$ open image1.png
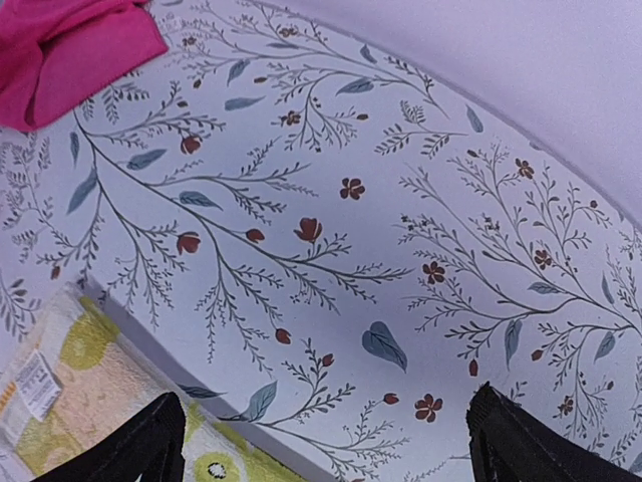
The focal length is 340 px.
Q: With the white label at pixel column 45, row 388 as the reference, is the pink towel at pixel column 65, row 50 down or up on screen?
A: Up
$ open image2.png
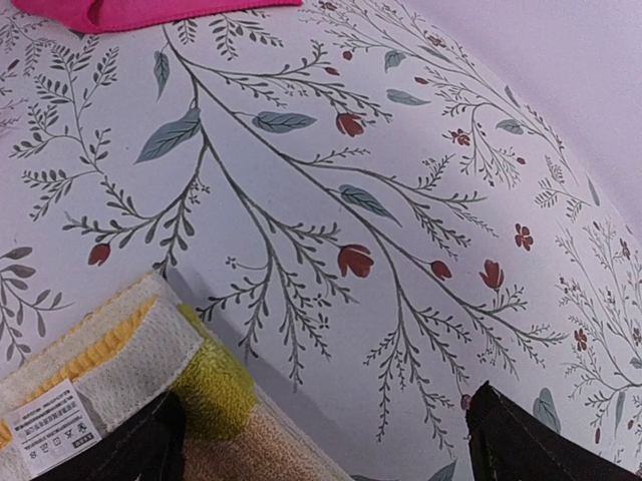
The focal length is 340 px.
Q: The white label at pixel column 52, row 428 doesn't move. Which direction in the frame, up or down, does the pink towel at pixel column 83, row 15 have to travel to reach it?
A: Down
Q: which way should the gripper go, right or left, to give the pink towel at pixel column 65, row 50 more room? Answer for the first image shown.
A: Right
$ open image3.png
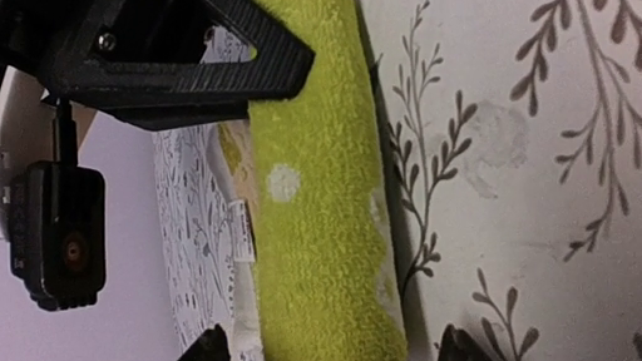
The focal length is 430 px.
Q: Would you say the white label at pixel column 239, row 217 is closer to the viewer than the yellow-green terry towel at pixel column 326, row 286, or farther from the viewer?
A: Farther
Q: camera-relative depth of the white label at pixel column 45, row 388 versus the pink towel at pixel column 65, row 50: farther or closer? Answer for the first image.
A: Closer
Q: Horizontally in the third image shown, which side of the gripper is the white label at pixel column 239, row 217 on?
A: Left
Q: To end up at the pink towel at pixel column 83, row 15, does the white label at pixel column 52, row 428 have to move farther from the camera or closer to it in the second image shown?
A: Farther
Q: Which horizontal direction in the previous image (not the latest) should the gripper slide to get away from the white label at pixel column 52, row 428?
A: Right
